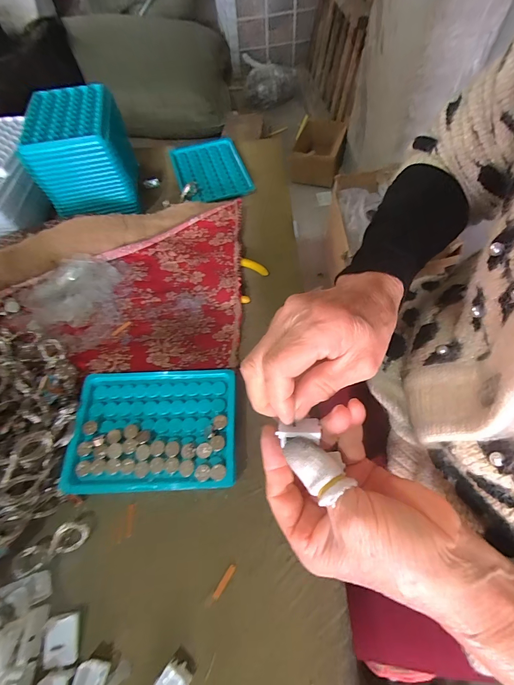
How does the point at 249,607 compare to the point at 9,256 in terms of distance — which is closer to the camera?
the point at 249,607

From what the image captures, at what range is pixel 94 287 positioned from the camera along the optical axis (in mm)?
348

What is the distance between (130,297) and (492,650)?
375 mm

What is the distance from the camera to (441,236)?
0.973 feet

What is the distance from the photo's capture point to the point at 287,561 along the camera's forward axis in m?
0.23

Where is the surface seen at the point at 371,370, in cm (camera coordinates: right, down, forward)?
(7.3, 1.8, 20.5)

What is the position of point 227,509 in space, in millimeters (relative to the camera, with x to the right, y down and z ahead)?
(-23, 130, 251)

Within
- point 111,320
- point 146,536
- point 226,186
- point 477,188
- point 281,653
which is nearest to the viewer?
point 281,653

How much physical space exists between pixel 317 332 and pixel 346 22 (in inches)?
82.62

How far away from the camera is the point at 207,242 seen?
1.221 ft

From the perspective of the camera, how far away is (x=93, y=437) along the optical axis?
0.850 ft

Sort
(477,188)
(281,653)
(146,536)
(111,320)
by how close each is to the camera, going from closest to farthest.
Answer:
(281,653)
(146,536)
(477,188)
(111,320)

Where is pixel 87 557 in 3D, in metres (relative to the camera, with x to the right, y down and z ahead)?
(-0.126, 0.160, 0.238)

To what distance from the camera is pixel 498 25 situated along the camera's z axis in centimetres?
80.9

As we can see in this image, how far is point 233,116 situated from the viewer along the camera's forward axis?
1.83m

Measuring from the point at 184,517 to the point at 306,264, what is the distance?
3.775 feet

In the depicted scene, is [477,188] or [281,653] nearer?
[281,653]

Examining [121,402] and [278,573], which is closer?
[278,573]

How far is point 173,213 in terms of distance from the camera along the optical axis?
395 millimetres

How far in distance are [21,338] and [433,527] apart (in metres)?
0.38

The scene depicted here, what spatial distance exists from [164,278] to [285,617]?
1.052ft

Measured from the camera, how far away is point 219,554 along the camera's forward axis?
0.24m

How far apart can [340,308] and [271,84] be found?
97.96 inches
